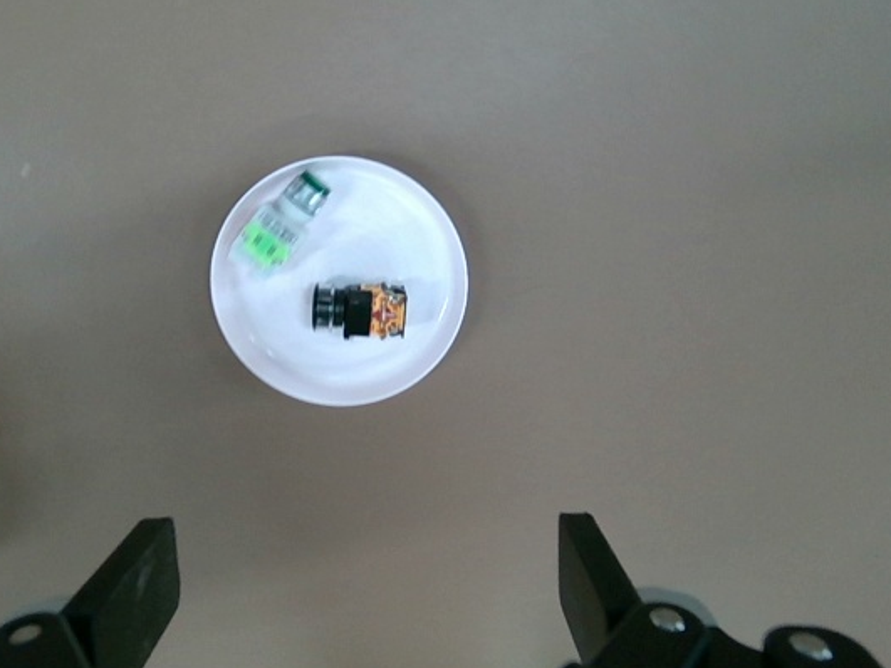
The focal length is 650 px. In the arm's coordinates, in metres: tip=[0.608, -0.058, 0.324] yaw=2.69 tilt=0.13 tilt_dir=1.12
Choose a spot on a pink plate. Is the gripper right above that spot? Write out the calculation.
Pink plate: at (373, 366)
Where the gripper would land: (390, 262)
Offset right in the image ≈ -0.015 m
Offset up in the image ≈ -0.081 m
Image right, in the arm's axes = (cos(yaw), sin(yaw)) = (cos(2.69), sin(2.69)) = (-0.900, 0.436)
Image up, in the arm's axes = (-sin(yaw), cos(yaw)) = (-0.436, -0.900)
Move = offset right × image right + offset up × image up = -0.015 × (-0.900, 0.436) + (-0.081) × (-0.436, -0.900) = (0.049, 0.066) m
Target = tip + move = (0.608, -0.058) + (0.049, 0.066) = (0.657, 0.008) m
Length of the move = √(0.049² + 0.066²) = 0.082 m
Lined up (within 0.02 m)? 0.082 ≥ 0.02, so no
